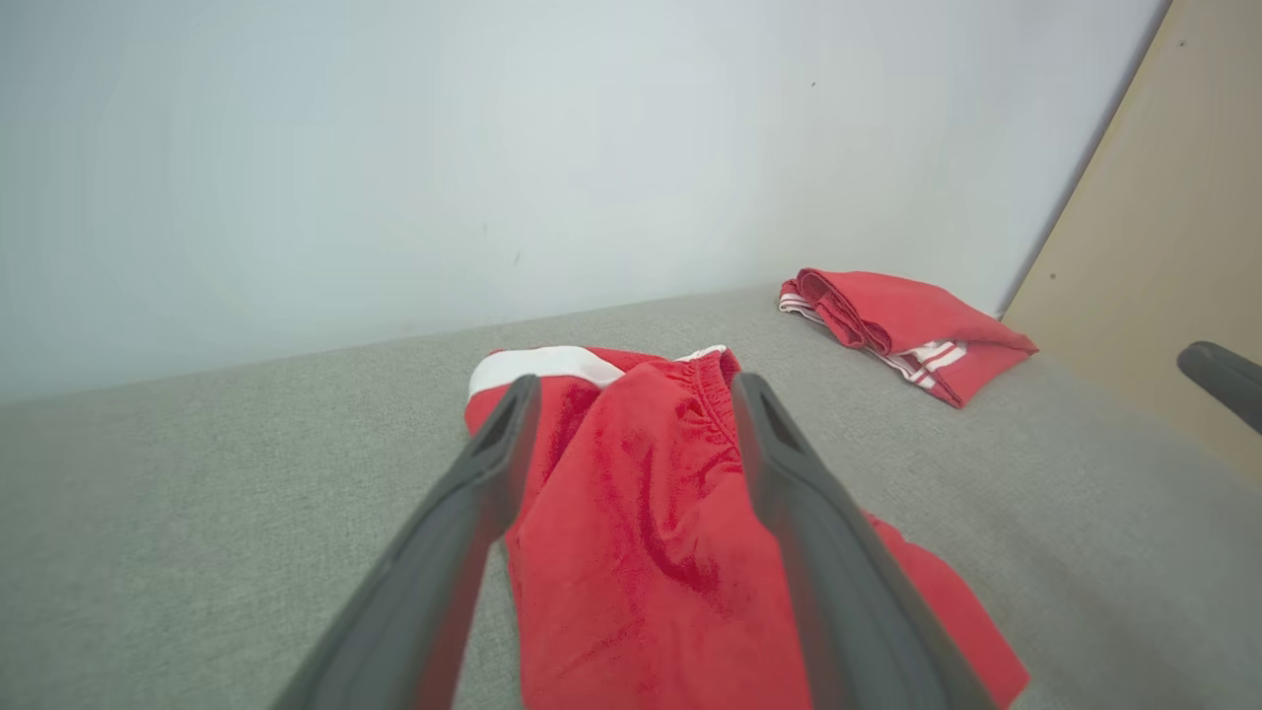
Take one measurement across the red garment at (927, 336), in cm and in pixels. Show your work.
True span: about 19.0 cm
Edges: (807, 269), (996, 375)
Apparent span = sqrt((996 - 807)^2 + (375 - 269)^2) = 217 px
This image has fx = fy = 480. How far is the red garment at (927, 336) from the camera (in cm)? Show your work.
Depth = focal length * true span / apparent span = 480 * 19.0 / 217 = 42.0 cm
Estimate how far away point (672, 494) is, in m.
0.202
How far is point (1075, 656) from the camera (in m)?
0.220
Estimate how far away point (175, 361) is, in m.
0.414
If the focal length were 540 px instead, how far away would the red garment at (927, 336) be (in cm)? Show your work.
Depth = focal length * true span / apparent span = 540 * 19.0 / 217 = 47.3 cm
